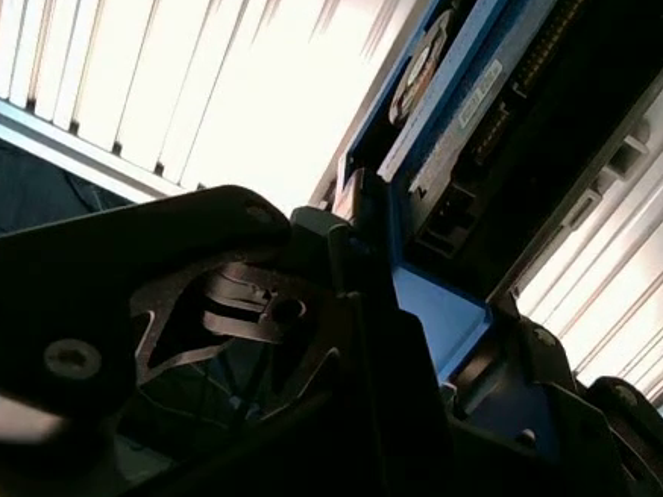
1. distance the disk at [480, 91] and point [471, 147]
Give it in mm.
About 14 millimetres.
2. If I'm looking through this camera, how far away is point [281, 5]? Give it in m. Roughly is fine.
About 0.47 metres.
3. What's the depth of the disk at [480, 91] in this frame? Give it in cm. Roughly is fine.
About 13 centimetres.
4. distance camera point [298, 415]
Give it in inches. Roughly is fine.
About 3 inches.
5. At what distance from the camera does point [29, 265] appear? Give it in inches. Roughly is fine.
About 3 inches.
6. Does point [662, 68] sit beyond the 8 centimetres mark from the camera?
Yes.
